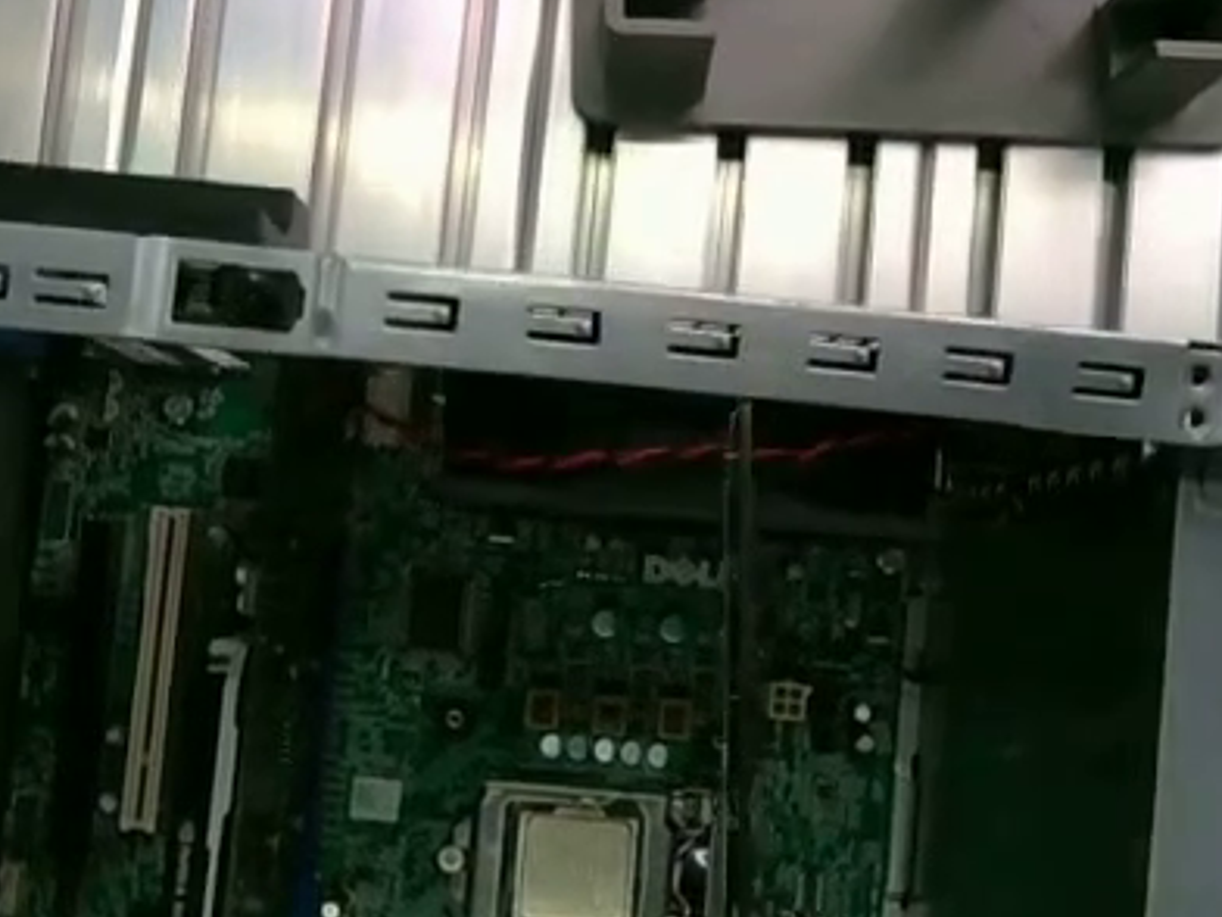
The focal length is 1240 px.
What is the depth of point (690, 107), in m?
0.365
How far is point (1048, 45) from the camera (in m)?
0.372
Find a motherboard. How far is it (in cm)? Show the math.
Location: (372, 759)
Endpoints: (14, 775), (899, 882)
Size in pixels = √((899 − 14)² + (882 − 775)²) = 891 px
True size ≈ 24.9 cm
Depth = focal length × true size ÷ size in pixels = 1240 × 24.9 ÷ 891 = 34.7 cm
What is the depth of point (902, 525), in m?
0.356
